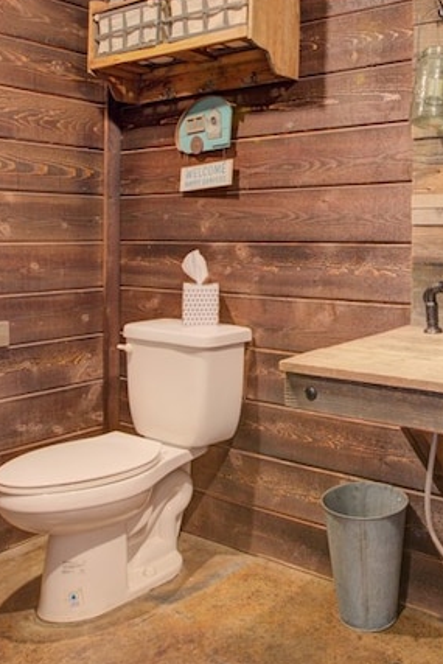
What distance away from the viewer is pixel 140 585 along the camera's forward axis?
7.15ft

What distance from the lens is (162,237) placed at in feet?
8.39

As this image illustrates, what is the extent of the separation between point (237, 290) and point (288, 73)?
72cm

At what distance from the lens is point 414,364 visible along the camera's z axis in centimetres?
131

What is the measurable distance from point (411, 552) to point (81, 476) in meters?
0.91

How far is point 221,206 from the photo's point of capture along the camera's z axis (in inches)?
92.6

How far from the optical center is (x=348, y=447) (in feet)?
6.92

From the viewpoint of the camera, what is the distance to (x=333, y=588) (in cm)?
216

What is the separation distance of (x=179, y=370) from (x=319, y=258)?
55 cm

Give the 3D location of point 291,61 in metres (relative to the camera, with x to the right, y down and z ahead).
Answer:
(0.21, -0.83, 2.05)

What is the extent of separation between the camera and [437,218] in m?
1.80

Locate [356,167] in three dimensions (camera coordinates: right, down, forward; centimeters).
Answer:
(40, -48, 197)

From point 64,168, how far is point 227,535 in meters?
1.38

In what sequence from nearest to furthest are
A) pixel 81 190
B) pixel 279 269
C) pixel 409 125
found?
pixel 409 125
pixel 279 269
pixel 81 190

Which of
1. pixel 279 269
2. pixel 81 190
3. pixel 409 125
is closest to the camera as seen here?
pixel 409 125

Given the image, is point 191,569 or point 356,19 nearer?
point 356,19

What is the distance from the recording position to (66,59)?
2.50 meters

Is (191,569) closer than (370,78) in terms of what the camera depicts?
No

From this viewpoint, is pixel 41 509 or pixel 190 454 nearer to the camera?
pixel 41 509

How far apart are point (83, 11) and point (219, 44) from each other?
30.5 inches

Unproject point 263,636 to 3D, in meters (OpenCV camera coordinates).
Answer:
(0.12, 0.76, 1.94)

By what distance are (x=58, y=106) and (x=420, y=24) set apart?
4.37ft

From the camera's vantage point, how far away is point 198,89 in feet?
7.74
